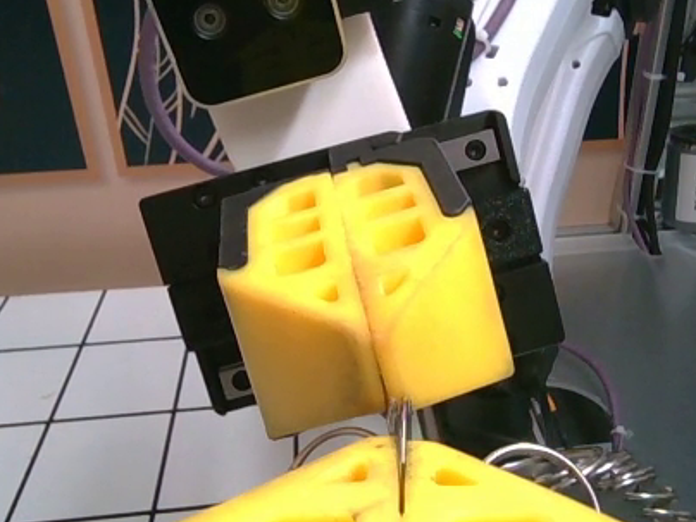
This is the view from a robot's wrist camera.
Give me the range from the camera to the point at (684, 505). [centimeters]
46.7 cm

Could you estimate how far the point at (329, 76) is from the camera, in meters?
0.180 m

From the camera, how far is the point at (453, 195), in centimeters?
13.5 cm

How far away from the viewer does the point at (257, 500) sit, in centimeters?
7.6 cm

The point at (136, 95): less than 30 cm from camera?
Nope

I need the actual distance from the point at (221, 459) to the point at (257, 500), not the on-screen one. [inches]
18.8 in

